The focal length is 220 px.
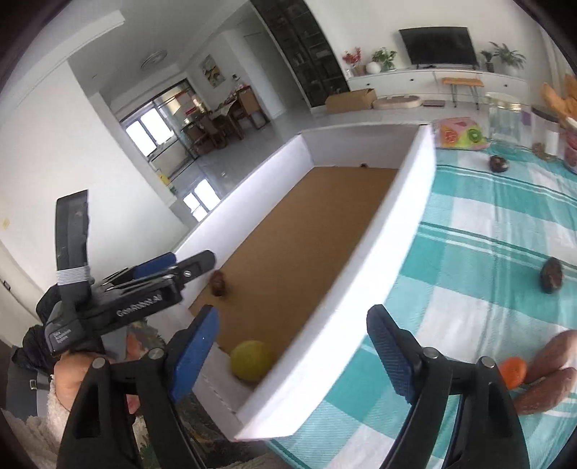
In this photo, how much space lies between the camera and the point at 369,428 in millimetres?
146

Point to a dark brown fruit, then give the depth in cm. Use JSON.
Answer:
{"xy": [218, 283], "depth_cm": 35.3}

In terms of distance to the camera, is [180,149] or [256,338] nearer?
[256,338]

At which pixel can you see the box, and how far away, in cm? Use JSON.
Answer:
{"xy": [393, 231], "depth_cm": 18.9}

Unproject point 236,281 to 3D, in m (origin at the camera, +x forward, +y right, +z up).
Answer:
(0.350, -0.090, -0.055)

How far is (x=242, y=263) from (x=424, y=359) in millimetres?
338

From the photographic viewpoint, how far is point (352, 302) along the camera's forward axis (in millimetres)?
158

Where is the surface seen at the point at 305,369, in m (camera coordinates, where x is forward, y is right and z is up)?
(0.135, 0.009, -0.082)

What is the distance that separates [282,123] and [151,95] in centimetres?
316.2

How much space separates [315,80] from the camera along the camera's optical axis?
8.324ft

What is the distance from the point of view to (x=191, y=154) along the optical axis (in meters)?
4.277

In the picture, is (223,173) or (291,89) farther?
(291,89)

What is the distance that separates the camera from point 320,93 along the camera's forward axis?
2677 millimetres

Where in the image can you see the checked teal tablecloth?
(487, 253)

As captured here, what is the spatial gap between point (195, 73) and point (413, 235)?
5652 millimetres

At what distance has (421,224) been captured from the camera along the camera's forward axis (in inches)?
10.79

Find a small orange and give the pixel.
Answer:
(513, 372)

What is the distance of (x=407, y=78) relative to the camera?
5.701 feet

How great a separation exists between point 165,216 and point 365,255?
1.920m

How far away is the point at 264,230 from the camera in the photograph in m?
0.411

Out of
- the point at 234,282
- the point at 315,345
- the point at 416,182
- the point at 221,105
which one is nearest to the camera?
the point at 315,345
